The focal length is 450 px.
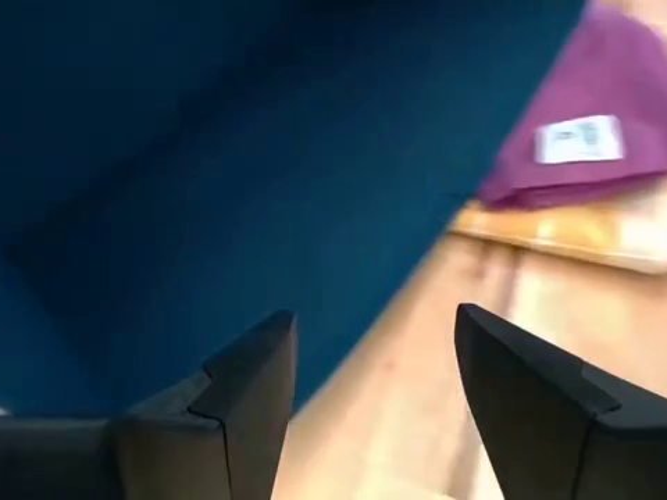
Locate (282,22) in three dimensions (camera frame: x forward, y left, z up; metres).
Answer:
(0.382, 0.043, 0.193)

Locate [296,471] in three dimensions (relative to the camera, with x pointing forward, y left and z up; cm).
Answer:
(18.3, 1.5, -9.1)

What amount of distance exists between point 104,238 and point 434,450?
225 millimetres

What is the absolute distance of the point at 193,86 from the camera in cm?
34.6

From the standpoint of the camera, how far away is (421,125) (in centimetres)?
27.9

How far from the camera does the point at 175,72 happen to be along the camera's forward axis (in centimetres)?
33.1

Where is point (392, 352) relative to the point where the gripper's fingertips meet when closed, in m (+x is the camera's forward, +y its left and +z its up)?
(0.098, -0.016, -0.027)

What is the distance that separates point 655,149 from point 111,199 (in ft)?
1.03

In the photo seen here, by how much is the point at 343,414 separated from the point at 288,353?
115mm

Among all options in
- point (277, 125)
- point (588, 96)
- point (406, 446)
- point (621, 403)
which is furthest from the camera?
point (277, 125)

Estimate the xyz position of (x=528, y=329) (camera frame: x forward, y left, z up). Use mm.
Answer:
(203, -89, -36)

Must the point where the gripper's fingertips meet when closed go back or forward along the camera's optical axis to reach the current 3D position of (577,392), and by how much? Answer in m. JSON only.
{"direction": "back", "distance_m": 0.045}

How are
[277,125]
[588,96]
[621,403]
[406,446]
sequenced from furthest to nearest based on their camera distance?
1. [277,125]
2. [588,96]
3. [406,446]
4. [621,403]

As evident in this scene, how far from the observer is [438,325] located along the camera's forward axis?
0.21 m

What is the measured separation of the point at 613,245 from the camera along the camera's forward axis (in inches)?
7.99

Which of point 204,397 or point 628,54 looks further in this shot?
point 628,54

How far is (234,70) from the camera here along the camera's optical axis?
0.36m

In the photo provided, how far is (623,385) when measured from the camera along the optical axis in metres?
0.07

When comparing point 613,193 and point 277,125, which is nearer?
point 613,193

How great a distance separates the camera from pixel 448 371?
0.20 m

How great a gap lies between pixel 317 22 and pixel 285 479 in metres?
0.35

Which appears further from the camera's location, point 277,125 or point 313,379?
point 277,125

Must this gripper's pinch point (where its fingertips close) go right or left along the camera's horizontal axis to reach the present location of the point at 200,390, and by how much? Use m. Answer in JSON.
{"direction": "left", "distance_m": 0.030}

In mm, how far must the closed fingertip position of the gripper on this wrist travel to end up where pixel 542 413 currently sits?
46

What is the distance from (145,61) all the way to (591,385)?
33.4cm

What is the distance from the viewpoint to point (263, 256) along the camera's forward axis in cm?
24.1

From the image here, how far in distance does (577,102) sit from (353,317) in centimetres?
18.4
